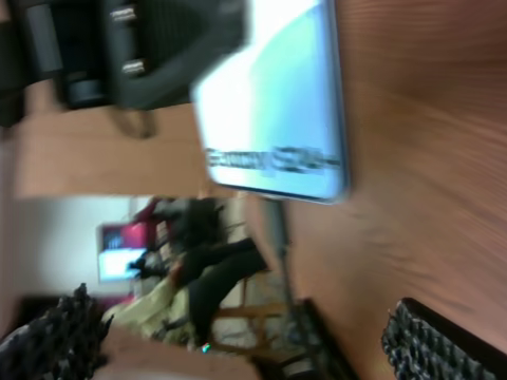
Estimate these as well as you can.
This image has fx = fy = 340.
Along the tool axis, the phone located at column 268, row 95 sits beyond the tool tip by 2 in.
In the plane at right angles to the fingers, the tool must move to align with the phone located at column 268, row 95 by 0 in right and 2 in up.
